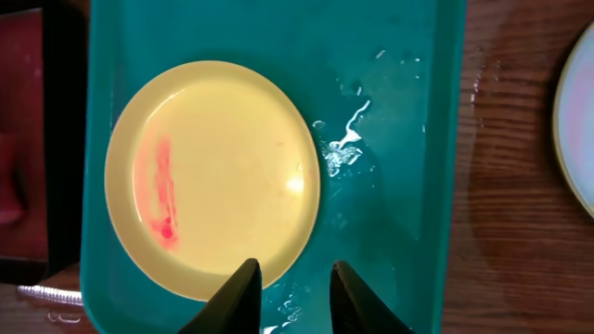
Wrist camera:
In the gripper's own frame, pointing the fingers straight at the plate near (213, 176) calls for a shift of 6.7 cm left and 4.0 cm down.
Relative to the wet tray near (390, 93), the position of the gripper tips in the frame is lower.
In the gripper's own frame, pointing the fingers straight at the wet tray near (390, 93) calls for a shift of 6.7 cm right and 2.9 cm up.
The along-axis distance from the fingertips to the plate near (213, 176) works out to 15.0 cm.
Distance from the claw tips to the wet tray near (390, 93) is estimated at 16.3 cm.
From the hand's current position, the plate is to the left.
